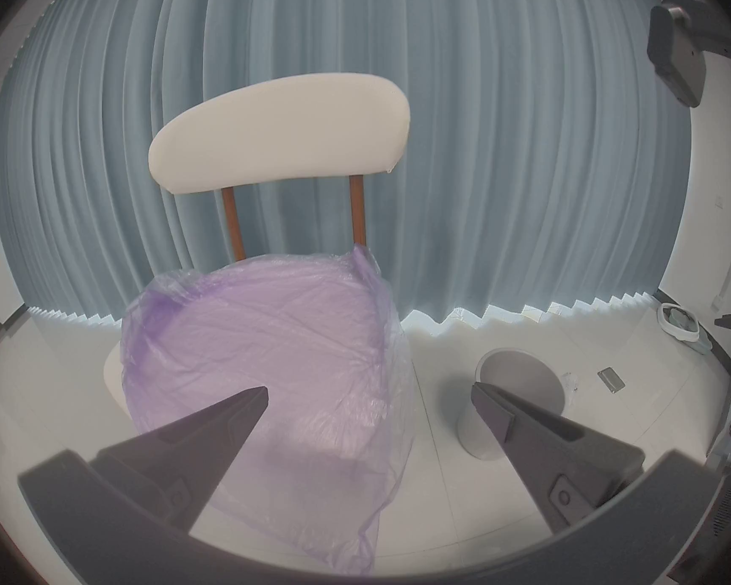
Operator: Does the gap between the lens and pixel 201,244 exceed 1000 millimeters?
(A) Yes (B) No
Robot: (B)
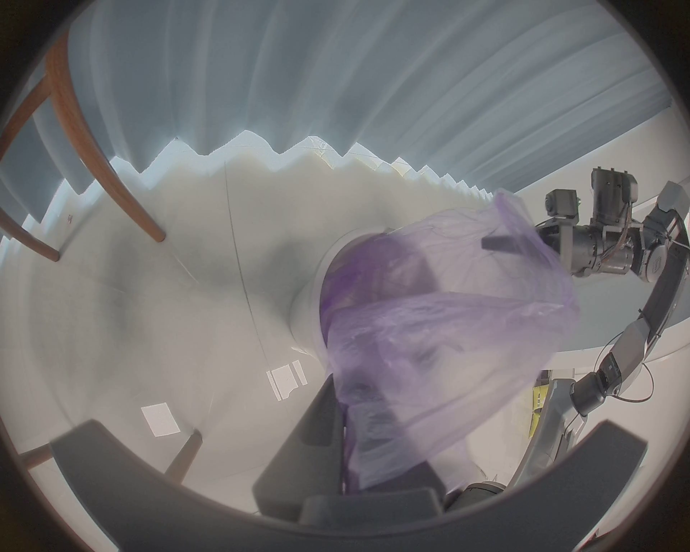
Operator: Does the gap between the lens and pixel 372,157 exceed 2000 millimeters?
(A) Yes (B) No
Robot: (B)
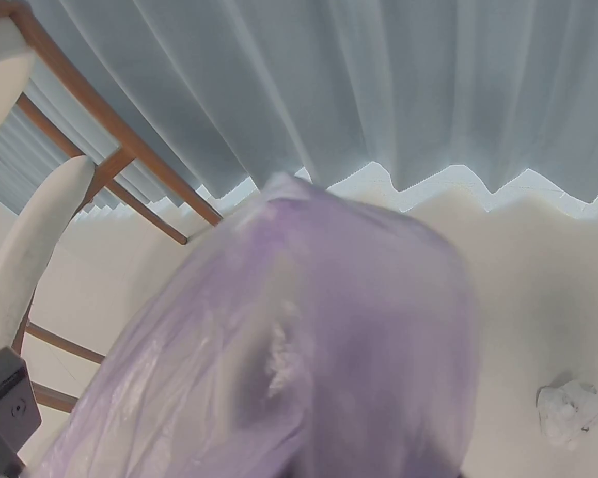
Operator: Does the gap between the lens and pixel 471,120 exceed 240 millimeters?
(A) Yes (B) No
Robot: (A)
